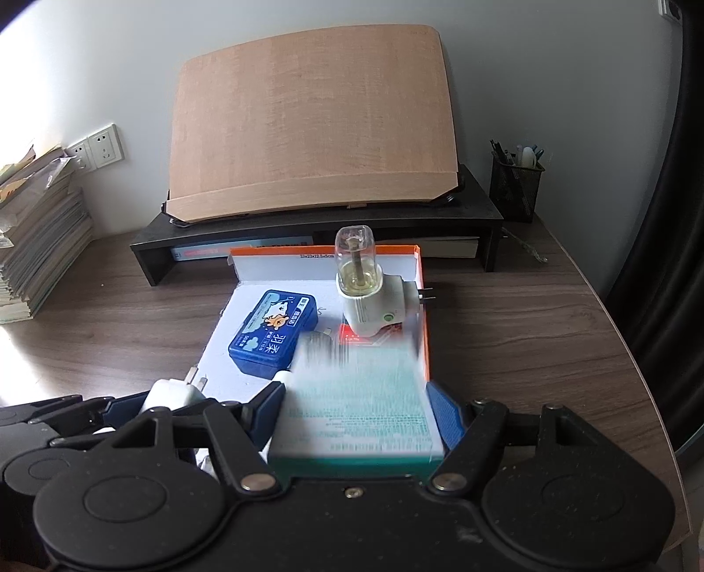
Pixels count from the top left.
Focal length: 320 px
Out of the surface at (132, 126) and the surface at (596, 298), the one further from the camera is the surface at (132, 126).
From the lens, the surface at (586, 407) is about 0.239m away.
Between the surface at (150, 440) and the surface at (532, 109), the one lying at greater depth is the surface at (532, 109).
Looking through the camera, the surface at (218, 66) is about 0.359m away.
